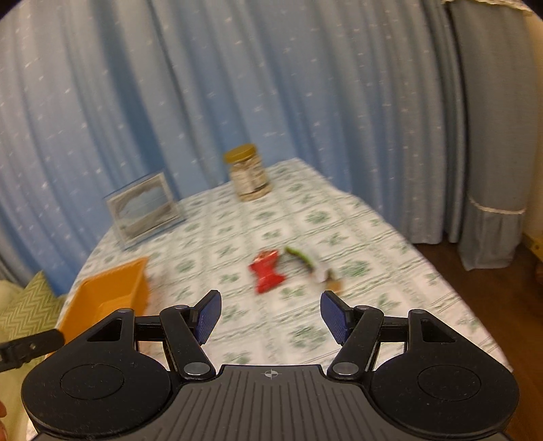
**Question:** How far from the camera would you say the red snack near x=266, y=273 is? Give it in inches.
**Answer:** Somewhere near 15.8 in.

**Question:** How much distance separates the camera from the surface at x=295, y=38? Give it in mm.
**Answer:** It's about 752 mm away.

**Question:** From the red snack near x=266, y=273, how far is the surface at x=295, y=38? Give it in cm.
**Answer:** Around 88.9 cm.

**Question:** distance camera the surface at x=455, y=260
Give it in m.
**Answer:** Roughly 1.189 m from the viewpoint.

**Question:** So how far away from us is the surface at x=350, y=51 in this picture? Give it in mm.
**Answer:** 725 mm from the camera.

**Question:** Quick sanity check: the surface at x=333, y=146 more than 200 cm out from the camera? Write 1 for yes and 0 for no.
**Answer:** 0

